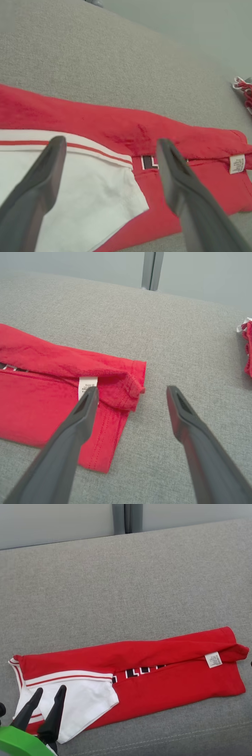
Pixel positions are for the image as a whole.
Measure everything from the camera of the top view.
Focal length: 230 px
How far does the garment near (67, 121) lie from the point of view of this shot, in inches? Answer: 8.2
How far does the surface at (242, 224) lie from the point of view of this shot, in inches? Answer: 13.4
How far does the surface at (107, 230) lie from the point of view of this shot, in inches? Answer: 7.7
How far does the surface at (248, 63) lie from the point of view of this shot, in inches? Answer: 46.9
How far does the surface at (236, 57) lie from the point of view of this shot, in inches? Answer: 45.0
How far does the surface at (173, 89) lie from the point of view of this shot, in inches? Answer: 15.6
